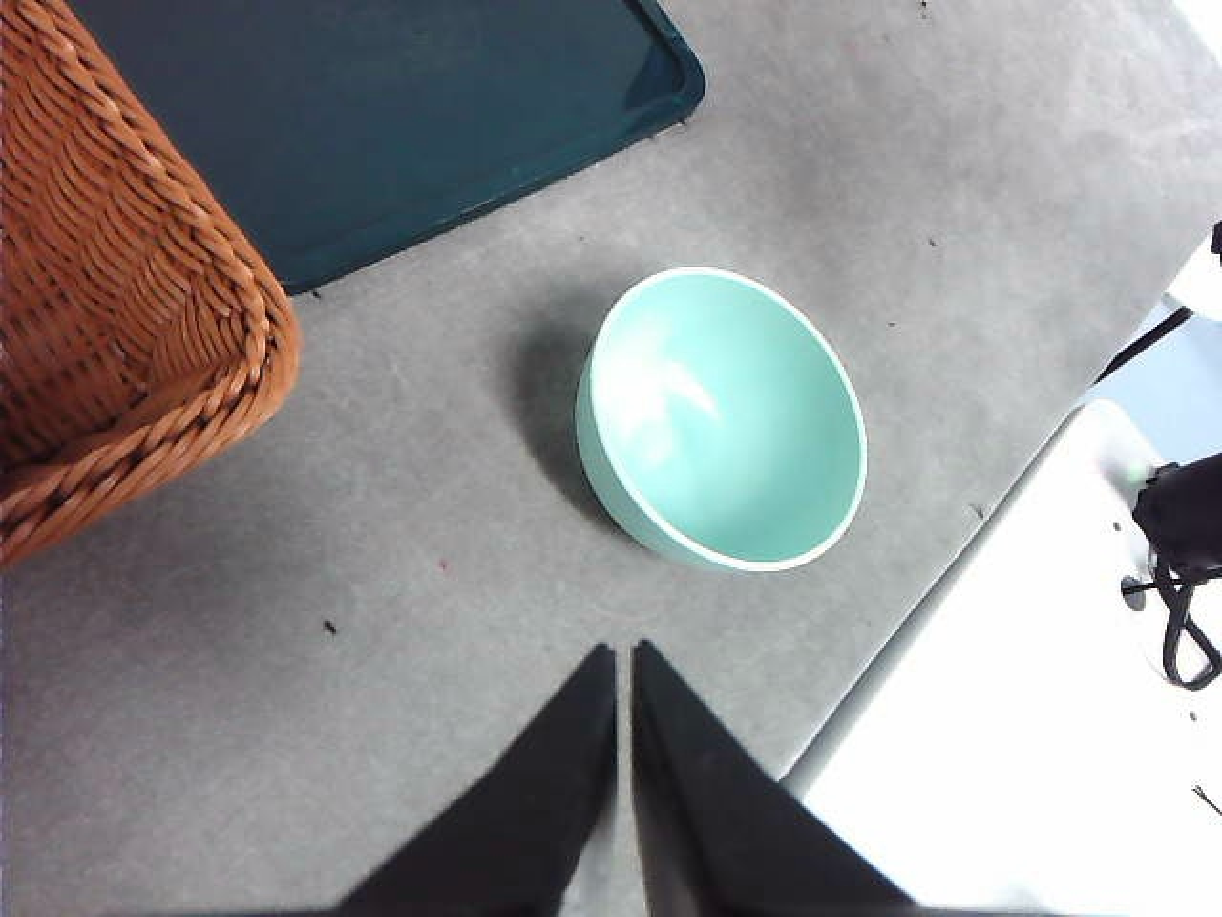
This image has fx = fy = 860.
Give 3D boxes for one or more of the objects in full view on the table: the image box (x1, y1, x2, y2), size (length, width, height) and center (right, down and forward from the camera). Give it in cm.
mint green bowl: [577, 267, 867, 571]; [12.0, 11.7, 5.5]; [3.6, -1.1, 34.5] cm

